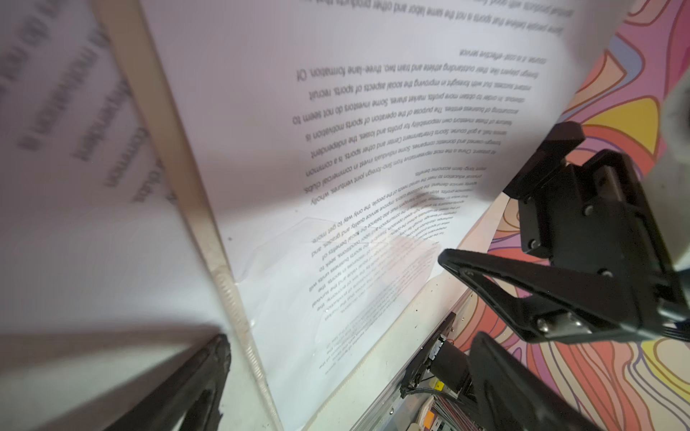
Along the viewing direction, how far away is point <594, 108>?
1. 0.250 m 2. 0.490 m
2
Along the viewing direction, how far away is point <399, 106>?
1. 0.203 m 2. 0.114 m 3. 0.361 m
2
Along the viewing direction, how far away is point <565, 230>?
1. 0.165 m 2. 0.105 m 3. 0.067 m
1
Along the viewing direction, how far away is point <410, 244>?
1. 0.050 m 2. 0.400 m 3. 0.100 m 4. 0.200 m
4
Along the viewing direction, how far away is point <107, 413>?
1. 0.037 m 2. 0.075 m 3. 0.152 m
2
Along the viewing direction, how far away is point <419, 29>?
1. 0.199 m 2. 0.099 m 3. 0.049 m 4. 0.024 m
2
